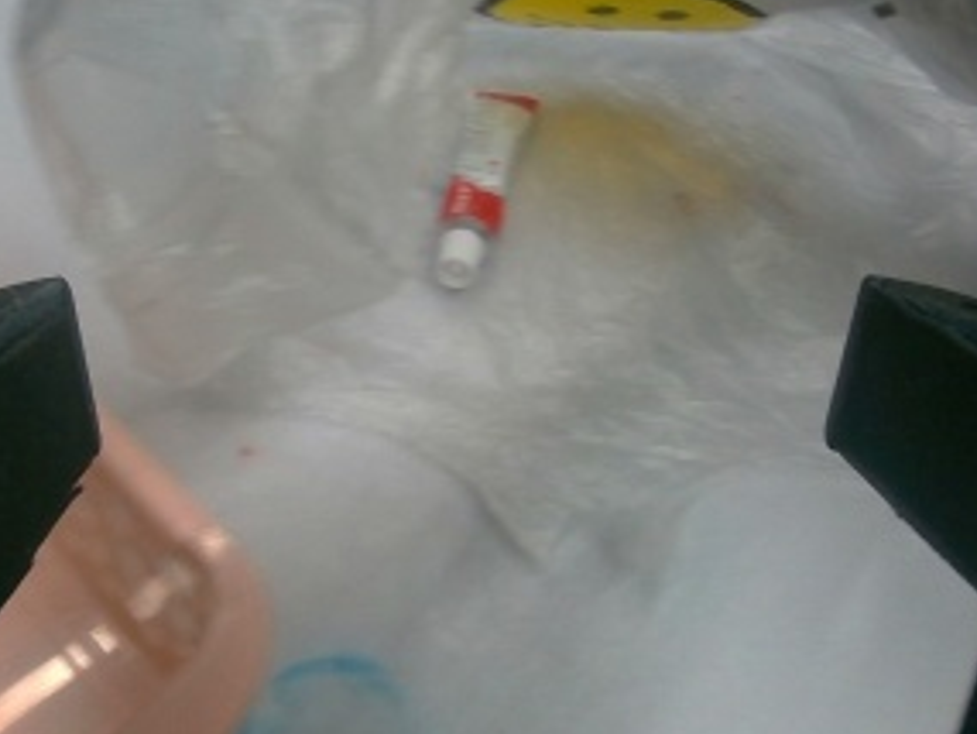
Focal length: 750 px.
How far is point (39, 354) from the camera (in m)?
0.074
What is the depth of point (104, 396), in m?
0.216
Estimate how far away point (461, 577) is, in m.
0.192
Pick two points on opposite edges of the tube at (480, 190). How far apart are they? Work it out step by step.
Real size ~ 2.1 cm
Opposite edges: (454, 182), (507, 198)
Apparent size = sqrt((507 - 454)**2 + (198 - 182)**2) = 55 px
